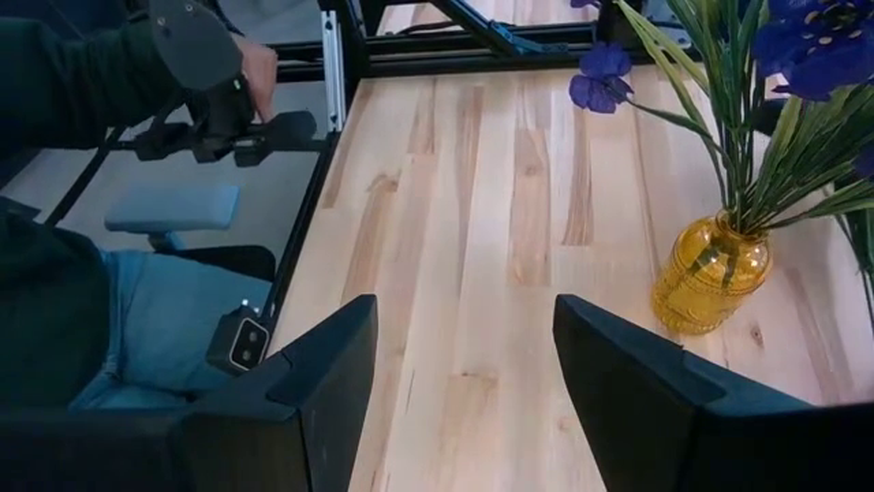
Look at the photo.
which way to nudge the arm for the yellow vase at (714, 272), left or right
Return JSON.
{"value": "right"}
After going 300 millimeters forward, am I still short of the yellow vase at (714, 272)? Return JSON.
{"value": false}
